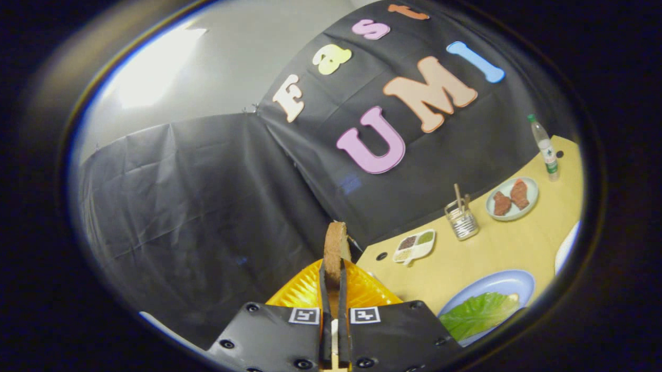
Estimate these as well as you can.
**Question:** How far does the spot at x=258, y=206 lie from the point of view of this shot?
**Answer:** 77.7 centimeters

**Question:** Compute the depth of the spot at x=337, y=74 in camera coordinates.
**Answer:** 78.5 centimeters

**Question:** Length of the straight line joining the spot at x=456, y=228 and the spot at x=227, y=164?
**Answer:** 103.8 centimeters

**Question:** Distance from camera: which is greater, the spot at x=227, y=164 or the spot at x=465, y=204?
**Answer:** the spot at x=227, y=164

**Question:** How much is the distance from the spot at x=337, y=74 to the spot at x=465, y=204?
**Answer:** 95.6 centimeters

**Question:** Need depth of the spot at x=370, y=227 from the camera.
**Answer:** 98.1 centimeters

**Question:** Tell me the distance from the camera to the spot at x=456, y=228.
**Answer:** 41.1 centimeters

**Question:** From the spot at x=303, y=173, how far is the spot at x=370, y=227?
**Answer:** 56.8 centimeters

